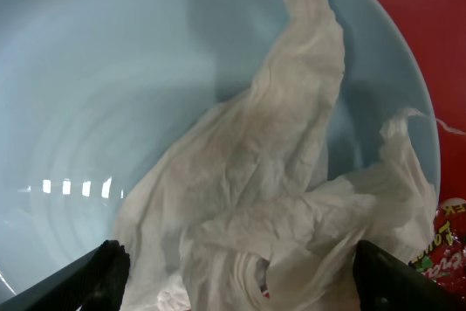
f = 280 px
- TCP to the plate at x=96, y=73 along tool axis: 0.028 metres
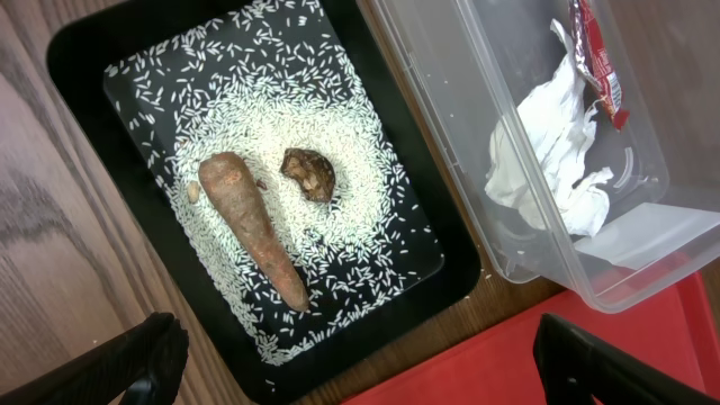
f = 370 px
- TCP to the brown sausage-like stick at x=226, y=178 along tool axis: 0.145 metres
